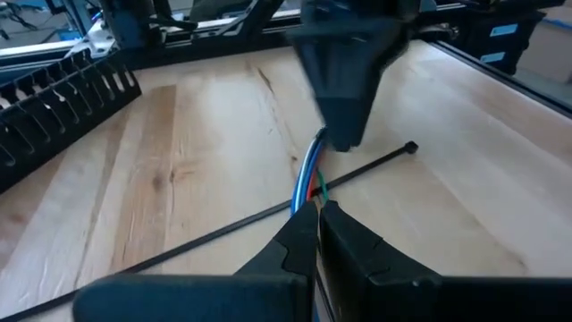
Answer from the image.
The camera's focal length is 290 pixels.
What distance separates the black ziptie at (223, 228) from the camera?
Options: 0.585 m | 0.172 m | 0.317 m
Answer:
0.172 m
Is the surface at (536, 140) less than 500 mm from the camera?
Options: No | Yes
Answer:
Yes
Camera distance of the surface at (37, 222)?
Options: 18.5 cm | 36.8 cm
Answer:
18.5 cm
